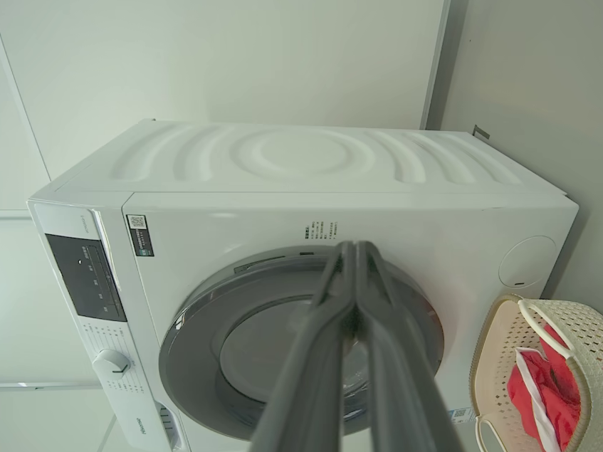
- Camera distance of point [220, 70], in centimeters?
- 102.2 centimeters.
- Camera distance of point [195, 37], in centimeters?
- 98.9 centimeters.
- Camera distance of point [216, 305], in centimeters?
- 50.8 centimeters.
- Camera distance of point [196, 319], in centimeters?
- 51.7 centimeters.
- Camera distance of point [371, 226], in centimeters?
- 51.0 centimeters.
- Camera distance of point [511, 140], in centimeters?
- 69.9 centimeters.
